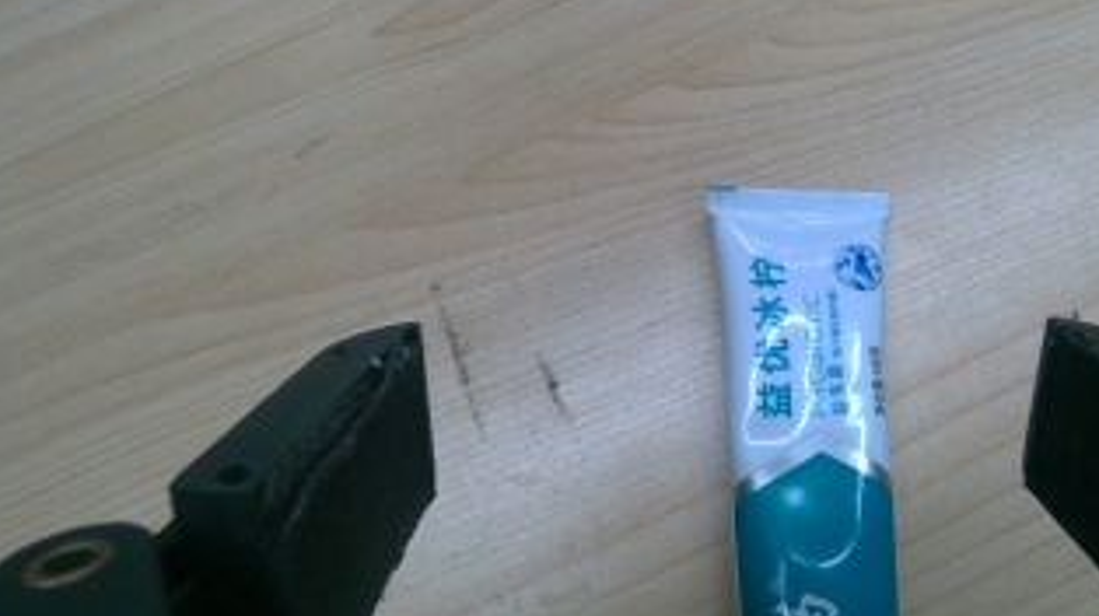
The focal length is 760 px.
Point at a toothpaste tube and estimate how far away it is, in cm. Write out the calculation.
Location: (796, 239)
Edge pixels: (734, 464), (888, 459)
Size in pixels = √((888 − 734)² + (464 − 459)²) = 154 px
True size ≈ 3.4 cm
Depth = focal length × true size ÷ size in pixels = 760 × 3.4 ÷ 154 = 16.8 cm
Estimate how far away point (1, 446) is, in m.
0.202
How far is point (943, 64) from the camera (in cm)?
20.5
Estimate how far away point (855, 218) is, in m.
0.188
